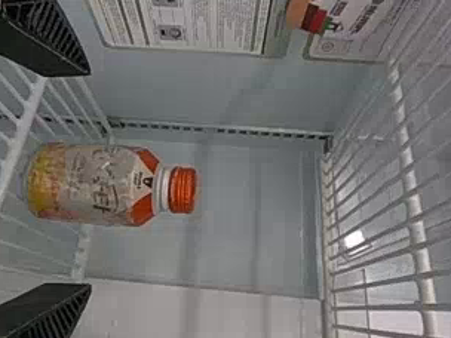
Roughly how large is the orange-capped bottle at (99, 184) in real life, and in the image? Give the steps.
Actual size ≈ 12.6 cm
Edges: (25, 182), (194, 188)
Size in pixels = √((194 − 25)² + (188 − 182)²) = 169 px
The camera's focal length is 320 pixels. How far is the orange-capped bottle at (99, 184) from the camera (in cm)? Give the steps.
Distance = focal length × actual size ÷ size in pixels = 320 × 12.6 ÷ 169 = 23.9 cm
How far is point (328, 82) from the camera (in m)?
0.31
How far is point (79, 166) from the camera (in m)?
0.24
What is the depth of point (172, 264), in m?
0.38
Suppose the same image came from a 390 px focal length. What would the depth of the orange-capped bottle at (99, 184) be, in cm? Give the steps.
Distance = focal length × actual size ÷ size in pixels = 390 × 12.6 ÷ 169 = 29.1 cm
